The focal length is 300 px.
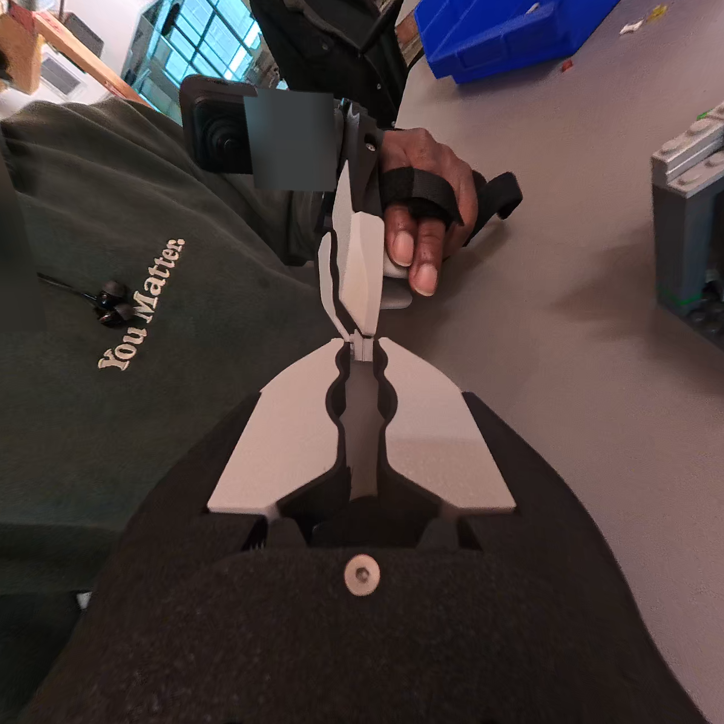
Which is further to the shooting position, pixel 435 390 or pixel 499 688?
pixel 435 390

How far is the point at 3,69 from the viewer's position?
3.75m

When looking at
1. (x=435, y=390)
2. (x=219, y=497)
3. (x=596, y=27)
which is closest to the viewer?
(x=219, y=497)

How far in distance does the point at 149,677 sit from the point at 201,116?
0.718 ft

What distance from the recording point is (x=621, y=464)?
0.484 ft

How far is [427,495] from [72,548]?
9.66 inches

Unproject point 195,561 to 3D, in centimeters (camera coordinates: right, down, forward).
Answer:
(-3.0, 3.6, 5.5)

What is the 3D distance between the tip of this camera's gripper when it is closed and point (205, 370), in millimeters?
156

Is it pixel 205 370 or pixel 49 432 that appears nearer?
pixel 49 432

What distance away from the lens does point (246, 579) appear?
0.05m

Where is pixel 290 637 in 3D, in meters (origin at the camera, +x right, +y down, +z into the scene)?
(-0.010, 0.039, 0.043)

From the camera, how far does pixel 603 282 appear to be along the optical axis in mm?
191

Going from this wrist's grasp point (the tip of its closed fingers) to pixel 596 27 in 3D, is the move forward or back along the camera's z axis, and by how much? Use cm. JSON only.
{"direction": "forward", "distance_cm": 15.6}

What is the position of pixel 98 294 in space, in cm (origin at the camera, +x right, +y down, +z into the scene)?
(-18.1, -4.6, 20.9)

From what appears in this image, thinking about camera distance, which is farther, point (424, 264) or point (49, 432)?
point (49, 432)

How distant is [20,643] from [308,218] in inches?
16.11

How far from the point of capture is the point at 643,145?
0.21 metres

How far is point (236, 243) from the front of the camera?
28.4cm

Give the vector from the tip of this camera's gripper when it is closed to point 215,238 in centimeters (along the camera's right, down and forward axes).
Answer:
(-13.0, -10.1, 12.5)

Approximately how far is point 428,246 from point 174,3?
22.822ft

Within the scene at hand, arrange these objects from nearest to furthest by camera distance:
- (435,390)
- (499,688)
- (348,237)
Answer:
1. (499,688)
2. (435,390)
3. (348,237)

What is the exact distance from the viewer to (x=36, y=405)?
18.2 centimetres

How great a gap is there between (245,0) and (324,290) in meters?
6.76

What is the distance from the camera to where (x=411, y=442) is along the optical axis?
0.08m

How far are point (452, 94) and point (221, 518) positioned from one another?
0.59 m

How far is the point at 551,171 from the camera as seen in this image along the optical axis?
0.846 ft

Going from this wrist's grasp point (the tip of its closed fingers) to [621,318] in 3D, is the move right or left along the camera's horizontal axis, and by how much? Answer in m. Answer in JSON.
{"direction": "right", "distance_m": 0.150}
